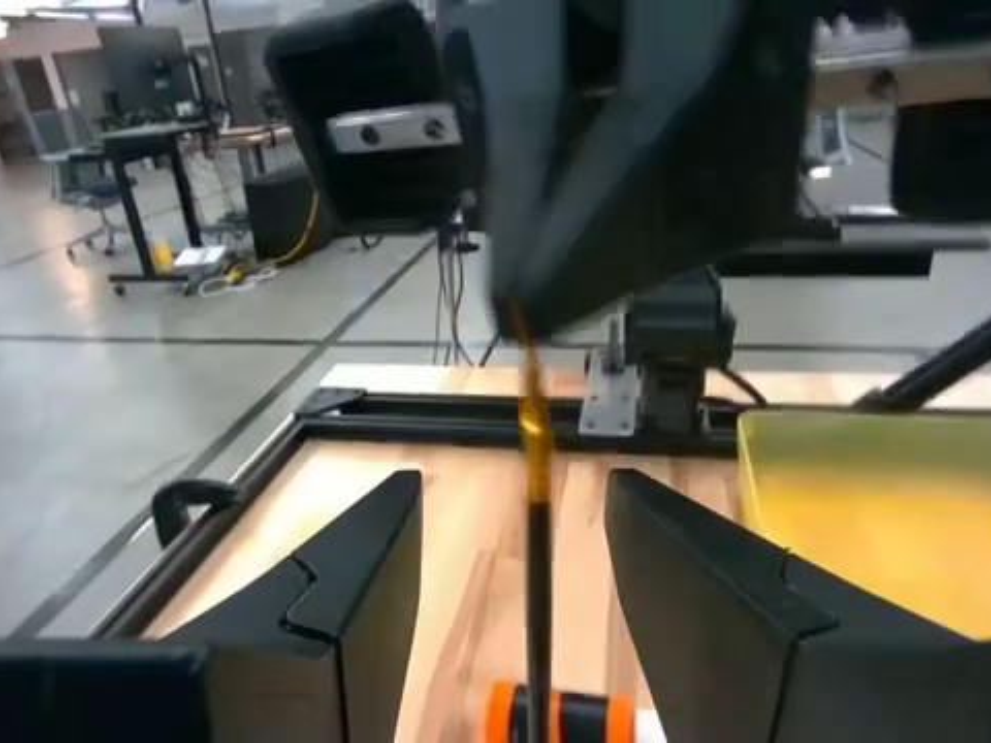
[INFO] the orange-banded paint pot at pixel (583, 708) left-right relation to gripper: right
[INFO] TCP advance needed to reach the orange-banded paint pot: 0.172 m
